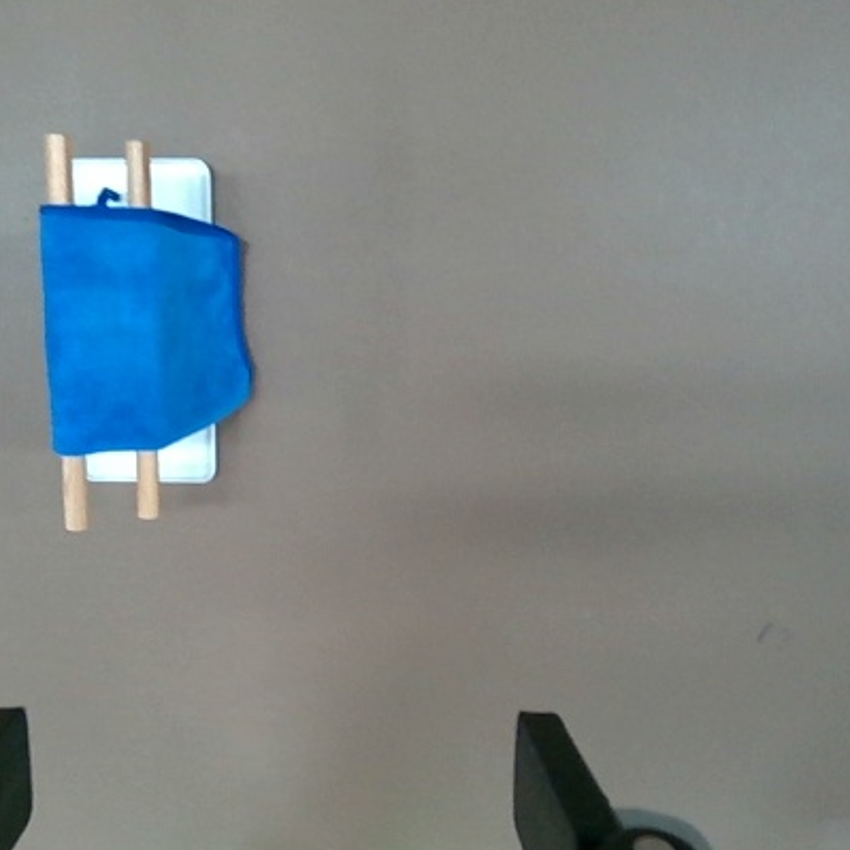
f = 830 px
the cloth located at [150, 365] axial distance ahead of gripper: 37.0 centimeters
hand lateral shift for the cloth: left by 10.1 centimeters
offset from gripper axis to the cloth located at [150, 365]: left by 10.1 centimeters, then up by 8.4 centimeters
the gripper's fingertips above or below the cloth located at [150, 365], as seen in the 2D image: below
